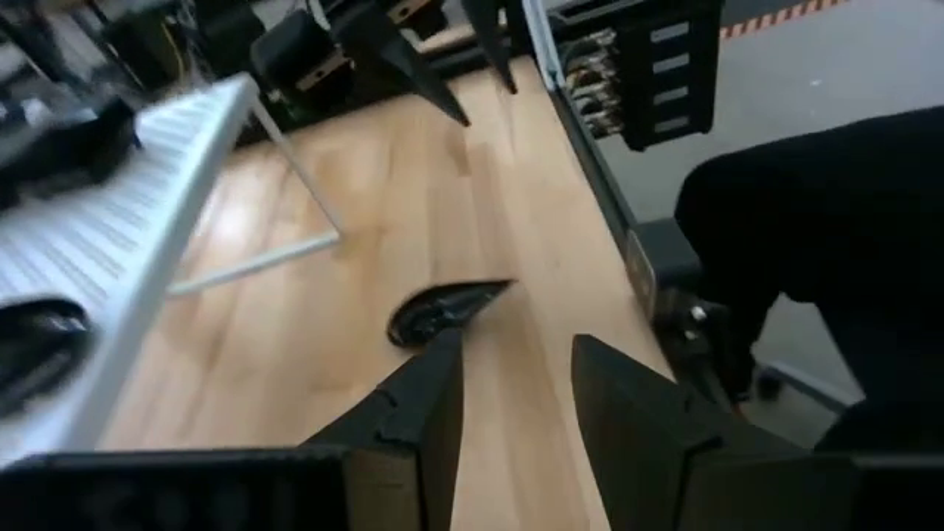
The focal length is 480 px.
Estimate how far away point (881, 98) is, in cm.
154.9
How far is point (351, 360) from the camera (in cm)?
33.8
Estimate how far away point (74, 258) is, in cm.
22.7
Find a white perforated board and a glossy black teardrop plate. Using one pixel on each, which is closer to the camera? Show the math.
White perforated board: at (93, 244), depth: about 23.2 cm
Glossy black teardrop plate: at (440, 309), depth: about 32.7 cm
Depths: 23.2 < 32.7
Closer to the camera: white perforated board
